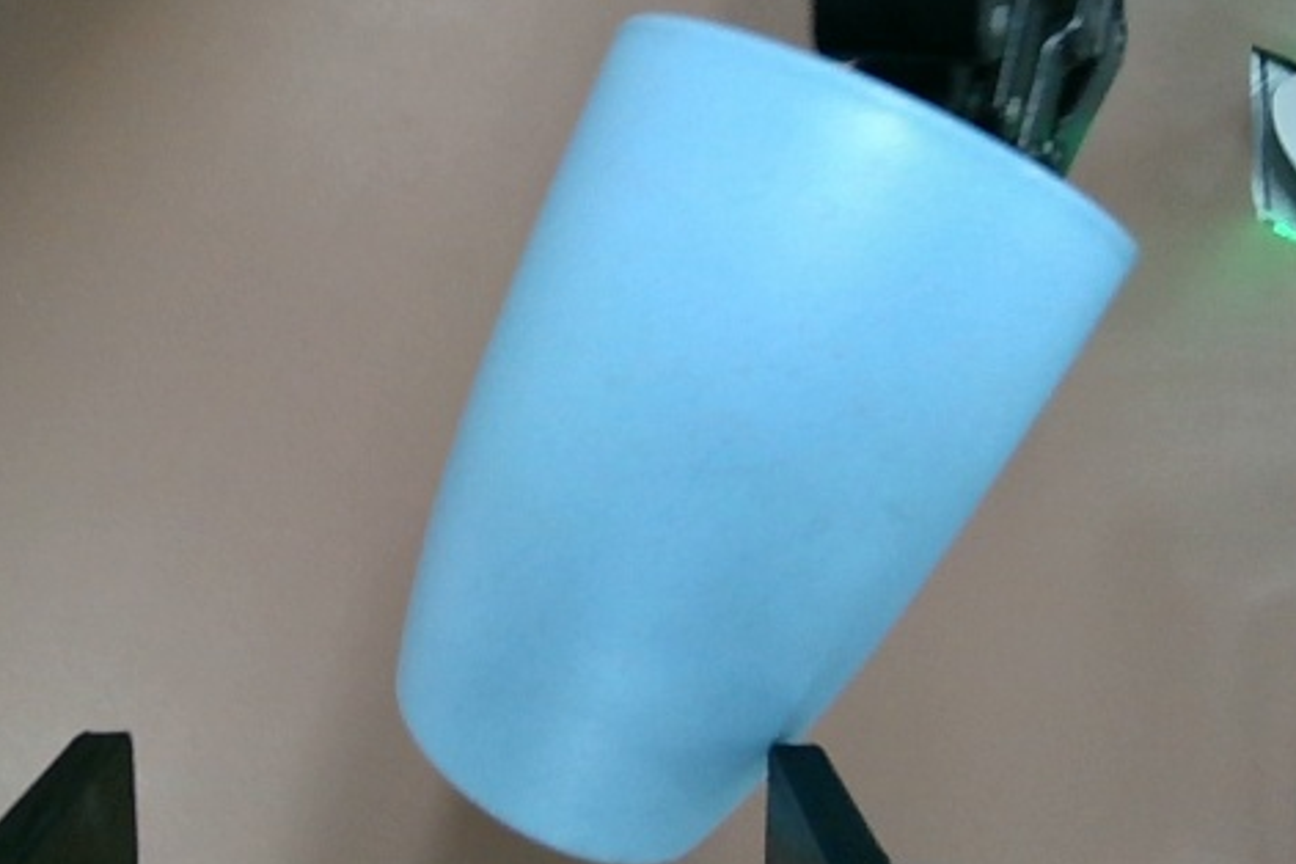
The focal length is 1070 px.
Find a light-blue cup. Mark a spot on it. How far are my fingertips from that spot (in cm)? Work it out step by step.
Where the fingertips would meet: pixel (453, 756), depth ~ 16.4 cm
Light-blue cup: pixel (802, 301), depth ~ 12.6 cm
Ahead = object depth - fingertip depth = 12.6 - 16.4 = -3.8 cm
Right of the fingertips ~ 4.3 cm
Down from the fingertips ~ -6.8 cm
Total distance = sqrt(ahead**2 + right**2 + down**2) = sqrt((-3.8)**2 + 4.3**2 + (-6.8)**2) = 8.9 cm
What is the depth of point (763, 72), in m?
0.125
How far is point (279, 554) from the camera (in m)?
0.528
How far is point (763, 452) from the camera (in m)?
0.131
